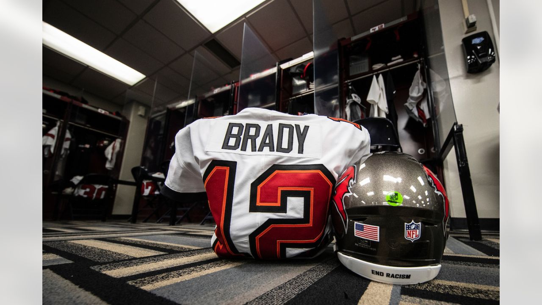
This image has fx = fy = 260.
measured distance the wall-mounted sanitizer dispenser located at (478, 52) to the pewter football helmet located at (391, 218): 180.1cm
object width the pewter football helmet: 24.7cm
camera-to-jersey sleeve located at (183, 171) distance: 71.7cm
